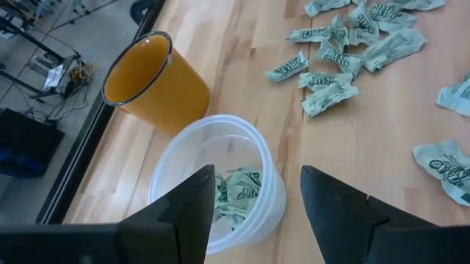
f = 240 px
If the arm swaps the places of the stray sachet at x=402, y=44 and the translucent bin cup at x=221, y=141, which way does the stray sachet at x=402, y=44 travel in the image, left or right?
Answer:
Left.
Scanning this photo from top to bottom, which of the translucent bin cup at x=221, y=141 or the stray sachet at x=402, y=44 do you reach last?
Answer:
The translucent bin cup.
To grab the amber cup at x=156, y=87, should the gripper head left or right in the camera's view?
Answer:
Left.
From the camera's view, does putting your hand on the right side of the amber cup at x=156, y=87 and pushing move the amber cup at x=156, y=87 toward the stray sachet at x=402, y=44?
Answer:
No.
